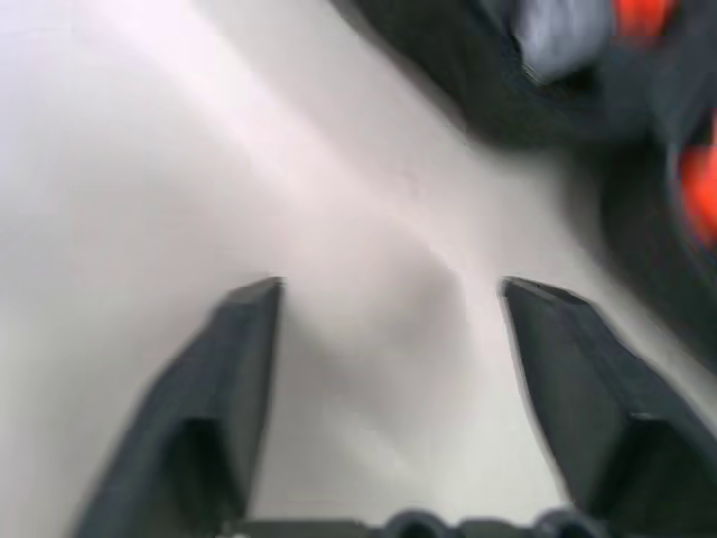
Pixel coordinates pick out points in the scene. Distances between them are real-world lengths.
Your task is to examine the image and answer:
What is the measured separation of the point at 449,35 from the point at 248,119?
0.059 metres

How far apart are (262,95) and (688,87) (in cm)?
11.9

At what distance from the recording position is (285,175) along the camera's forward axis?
0.112 m

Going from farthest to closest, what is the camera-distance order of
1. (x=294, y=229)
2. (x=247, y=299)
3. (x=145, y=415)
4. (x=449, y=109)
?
(x=449, y=109) → (x=294, y=229) → (x=247, y=299) → (x=145, y=415)

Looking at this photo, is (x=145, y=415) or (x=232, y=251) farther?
(x=232, y=251)

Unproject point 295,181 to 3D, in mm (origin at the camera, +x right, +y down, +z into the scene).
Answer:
(-16, -23, 112)

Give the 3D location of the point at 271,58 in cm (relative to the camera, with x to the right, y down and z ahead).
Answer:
(-2.4, -5.8, 12.0)

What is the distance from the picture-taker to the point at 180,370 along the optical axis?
2.59 inches

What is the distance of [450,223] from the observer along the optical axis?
0.124 m

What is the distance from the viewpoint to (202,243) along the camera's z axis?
3.92 inches

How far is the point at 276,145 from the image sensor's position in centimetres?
11.3

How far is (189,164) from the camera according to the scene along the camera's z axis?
0.104 meters

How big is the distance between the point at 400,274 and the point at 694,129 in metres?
0.092

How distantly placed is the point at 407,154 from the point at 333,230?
0.034 m

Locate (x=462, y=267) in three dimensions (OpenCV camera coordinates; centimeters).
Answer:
(2.8, -0.1, 12.1)

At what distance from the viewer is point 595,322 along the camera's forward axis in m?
0.073

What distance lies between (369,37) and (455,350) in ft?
0.313

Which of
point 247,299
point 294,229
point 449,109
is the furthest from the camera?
point 449,109

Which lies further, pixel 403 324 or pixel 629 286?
pixel 629 286

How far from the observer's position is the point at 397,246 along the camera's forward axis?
0.117 m

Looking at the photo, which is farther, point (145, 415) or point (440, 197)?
point (440, 197)

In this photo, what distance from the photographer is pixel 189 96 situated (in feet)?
0.359
